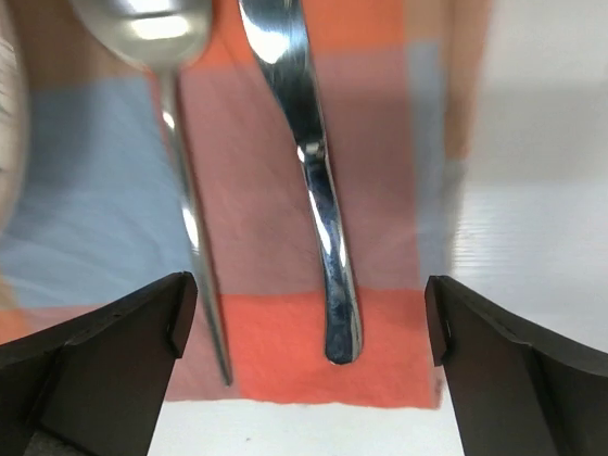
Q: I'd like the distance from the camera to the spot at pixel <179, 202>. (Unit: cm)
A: Depth: 18.1 cm.
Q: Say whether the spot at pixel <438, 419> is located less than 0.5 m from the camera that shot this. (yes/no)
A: Yes.
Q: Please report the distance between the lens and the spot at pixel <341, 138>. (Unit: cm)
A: Estimated at 16.1 cm.
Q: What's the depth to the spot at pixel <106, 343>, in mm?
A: Somewhere near 98 mm.
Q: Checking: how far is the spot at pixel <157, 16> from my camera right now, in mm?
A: The camera is 149 mm from the spot at pixel <157, 16>.
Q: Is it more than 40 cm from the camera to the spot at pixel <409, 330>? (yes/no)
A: No.
